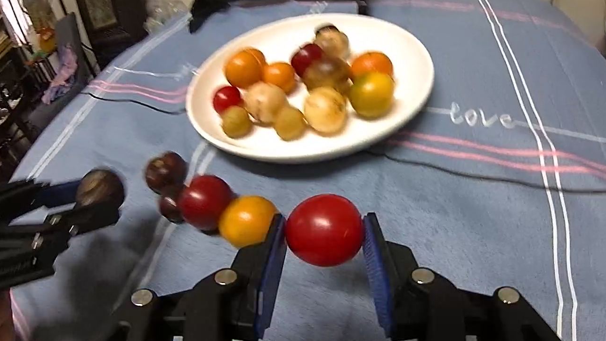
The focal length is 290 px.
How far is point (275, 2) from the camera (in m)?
0.535
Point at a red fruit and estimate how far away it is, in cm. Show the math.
Position in the image: (324, 229)
Opposite edges: (285, 230), (363, 230)
Size in the image = 363 - 285 = 78 px
Real size ≈ 3.1 cm
Depth = focal length * real size / size in the image = 290 * 3.1 / 78 = 11.5 cm
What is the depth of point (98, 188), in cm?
14.9
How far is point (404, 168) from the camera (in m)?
0.220
